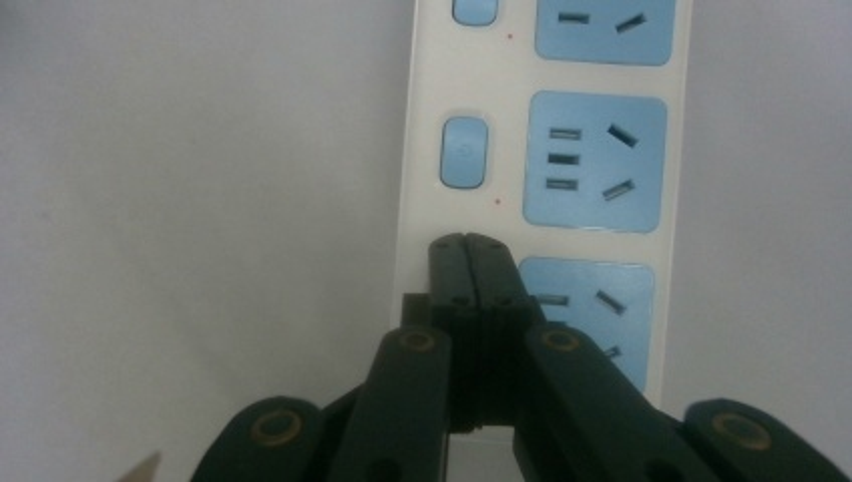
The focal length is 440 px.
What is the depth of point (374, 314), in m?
0.142
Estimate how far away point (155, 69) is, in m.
0.144
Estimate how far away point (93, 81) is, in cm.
14.5
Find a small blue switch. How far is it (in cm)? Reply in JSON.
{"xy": [465, 129], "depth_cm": 11.2}
